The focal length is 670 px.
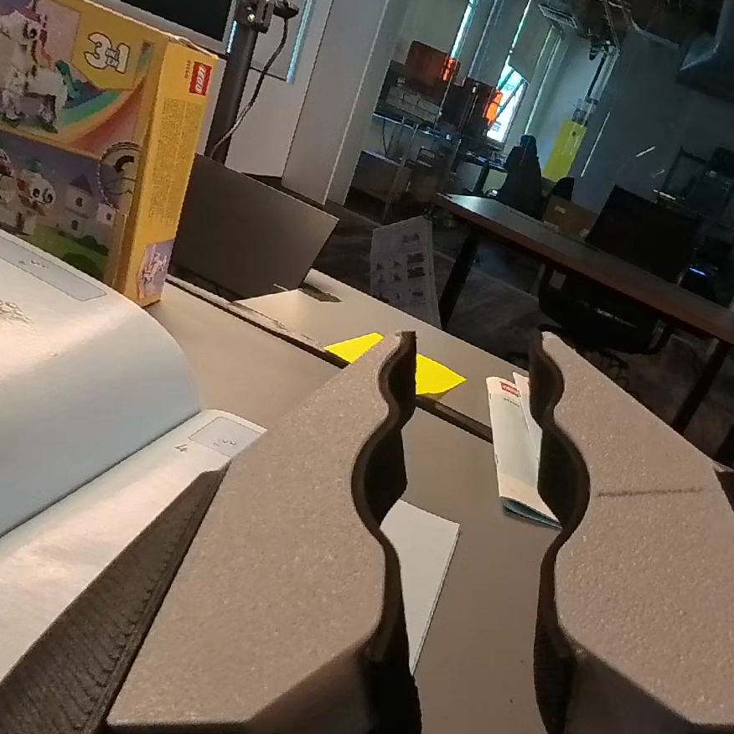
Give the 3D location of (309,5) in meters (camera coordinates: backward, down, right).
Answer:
(-5.024, -2.515, -0.358)

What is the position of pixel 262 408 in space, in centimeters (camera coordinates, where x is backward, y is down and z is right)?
(-34.5, 2.3, -4.9)

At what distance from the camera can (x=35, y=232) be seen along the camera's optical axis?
389mm

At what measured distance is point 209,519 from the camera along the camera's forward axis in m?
0.090

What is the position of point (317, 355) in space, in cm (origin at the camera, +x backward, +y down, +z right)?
(-43.8, -0.4, -2.8)

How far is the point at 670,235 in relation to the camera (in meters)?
2.903

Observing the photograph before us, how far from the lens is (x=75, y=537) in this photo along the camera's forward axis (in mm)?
222

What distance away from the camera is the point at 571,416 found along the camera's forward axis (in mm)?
102

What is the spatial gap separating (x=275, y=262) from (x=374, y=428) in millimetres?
460

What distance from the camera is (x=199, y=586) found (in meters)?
0.081

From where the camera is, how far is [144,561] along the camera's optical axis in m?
0.085

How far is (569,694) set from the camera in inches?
2.69

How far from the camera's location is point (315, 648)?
71 millimetres
